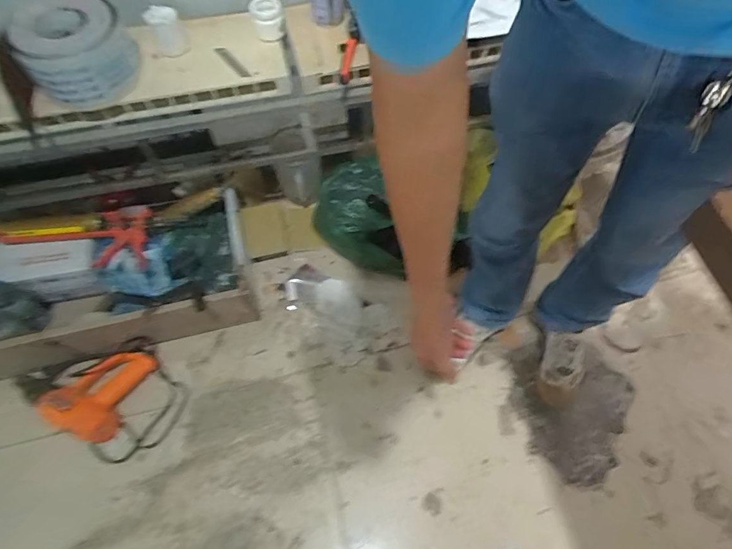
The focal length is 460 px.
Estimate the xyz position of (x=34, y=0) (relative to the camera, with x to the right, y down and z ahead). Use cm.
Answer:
(-51.4, -42.5, 74.0)

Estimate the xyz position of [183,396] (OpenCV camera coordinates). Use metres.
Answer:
(-0.404, 0.272, 1.050)

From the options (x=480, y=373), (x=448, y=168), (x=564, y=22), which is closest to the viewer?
(x=448, y=168)

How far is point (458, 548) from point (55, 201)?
121.2 centimetres

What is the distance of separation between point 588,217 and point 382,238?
1.933 feet

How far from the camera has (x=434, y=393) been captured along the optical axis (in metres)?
1.081

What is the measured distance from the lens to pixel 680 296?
1.174 m

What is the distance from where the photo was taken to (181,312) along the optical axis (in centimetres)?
107.5

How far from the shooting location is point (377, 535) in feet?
3.057

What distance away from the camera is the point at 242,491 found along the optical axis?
3.219ft

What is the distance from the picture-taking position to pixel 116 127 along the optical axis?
0.866m

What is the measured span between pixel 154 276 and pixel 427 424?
72.6 centimetres

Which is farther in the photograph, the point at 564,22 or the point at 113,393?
the point at 113,393

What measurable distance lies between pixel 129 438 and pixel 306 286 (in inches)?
20.23

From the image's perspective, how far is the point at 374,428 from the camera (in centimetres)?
104.6

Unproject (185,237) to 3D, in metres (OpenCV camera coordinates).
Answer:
(-0.453, -0.092, 1.183)

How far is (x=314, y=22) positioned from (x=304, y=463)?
90.4 cm

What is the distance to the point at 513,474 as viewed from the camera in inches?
38.92

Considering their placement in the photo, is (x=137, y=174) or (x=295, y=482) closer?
(x=295, y=482)

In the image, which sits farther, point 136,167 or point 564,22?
point 136,167

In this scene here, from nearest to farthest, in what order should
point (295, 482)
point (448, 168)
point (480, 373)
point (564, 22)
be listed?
point (448, 168), point (564, 22), point (295, 482), point (480, 373)

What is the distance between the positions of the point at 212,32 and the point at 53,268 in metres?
0.667

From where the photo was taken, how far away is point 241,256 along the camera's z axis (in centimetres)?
111.8
